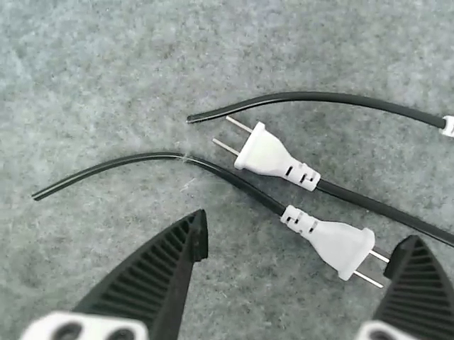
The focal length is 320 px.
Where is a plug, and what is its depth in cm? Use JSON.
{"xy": [264, 155], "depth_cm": 14.8}
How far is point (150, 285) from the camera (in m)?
0.090
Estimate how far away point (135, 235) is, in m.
0.153
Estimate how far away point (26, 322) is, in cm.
14.6
